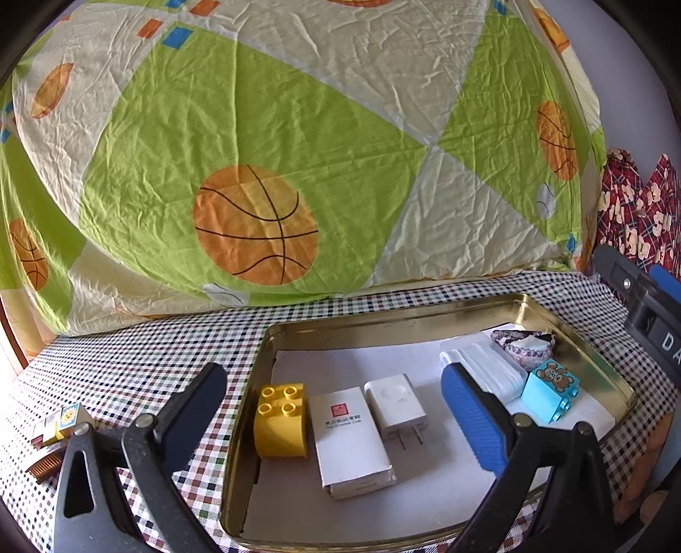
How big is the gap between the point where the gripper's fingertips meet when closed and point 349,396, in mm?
64

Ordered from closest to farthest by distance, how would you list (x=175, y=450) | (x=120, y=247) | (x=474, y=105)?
(x=175, y=450) < (x=474, y=105) < (x=120, y=247)

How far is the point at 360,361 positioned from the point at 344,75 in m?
0.334

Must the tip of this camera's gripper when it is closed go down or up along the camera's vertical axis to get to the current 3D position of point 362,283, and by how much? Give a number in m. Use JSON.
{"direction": "up", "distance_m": 0.044}

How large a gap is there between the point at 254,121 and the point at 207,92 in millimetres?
81

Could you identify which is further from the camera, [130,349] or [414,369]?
[130,349]

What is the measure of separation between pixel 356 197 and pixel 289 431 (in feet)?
0.863

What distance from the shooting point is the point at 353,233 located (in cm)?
32.1

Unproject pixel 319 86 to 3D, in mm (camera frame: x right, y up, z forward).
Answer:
(-16, 245, 243)

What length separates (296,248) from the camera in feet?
1.041

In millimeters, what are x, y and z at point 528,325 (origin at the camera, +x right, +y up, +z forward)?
(223, -39, 234)

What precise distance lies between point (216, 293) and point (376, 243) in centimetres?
23.2

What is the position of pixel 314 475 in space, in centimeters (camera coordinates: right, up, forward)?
(-1.2, -12.3, 14.2)

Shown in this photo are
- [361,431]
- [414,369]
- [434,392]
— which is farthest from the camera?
[414,369]

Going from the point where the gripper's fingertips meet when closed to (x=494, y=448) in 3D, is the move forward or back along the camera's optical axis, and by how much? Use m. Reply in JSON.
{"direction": "back", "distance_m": 0.072}

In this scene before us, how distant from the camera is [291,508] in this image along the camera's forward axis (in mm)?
118

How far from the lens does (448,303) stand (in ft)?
0.807

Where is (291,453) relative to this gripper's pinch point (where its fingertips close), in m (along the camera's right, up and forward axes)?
(-0.025, -0.067, 0.008)

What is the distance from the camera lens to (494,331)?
0.220m

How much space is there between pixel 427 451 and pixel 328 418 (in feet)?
0.246

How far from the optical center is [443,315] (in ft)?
0.818

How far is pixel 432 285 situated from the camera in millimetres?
379

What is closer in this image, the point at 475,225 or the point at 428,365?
the point at 428,365

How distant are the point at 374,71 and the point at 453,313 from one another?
0.310m

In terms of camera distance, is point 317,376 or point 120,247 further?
point 120,247

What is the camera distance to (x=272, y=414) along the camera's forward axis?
15.0 cm

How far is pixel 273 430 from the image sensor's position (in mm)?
142
